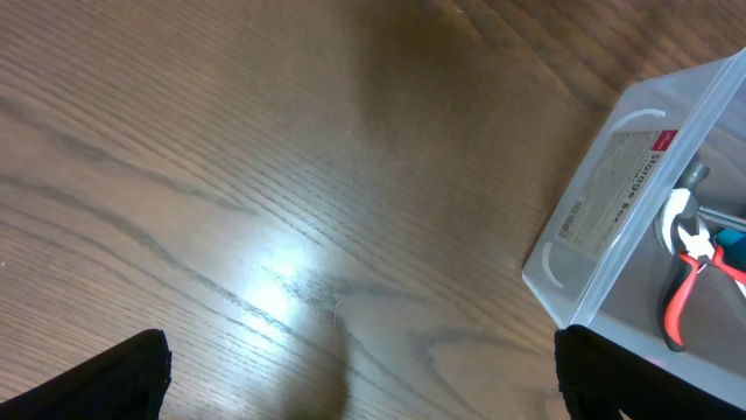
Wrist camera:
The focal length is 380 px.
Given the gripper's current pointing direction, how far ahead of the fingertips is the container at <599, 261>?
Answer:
0.093 meters
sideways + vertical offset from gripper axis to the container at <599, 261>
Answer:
0.117 meters to the right, 0.037 meters down
